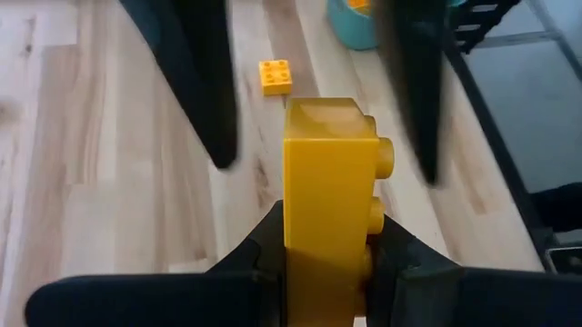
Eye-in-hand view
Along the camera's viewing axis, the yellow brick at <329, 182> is 63mm out.
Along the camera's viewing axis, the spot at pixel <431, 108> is 73mm out.
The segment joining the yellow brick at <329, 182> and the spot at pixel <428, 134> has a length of 32mm.
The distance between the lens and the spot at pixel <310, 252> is 72mm.
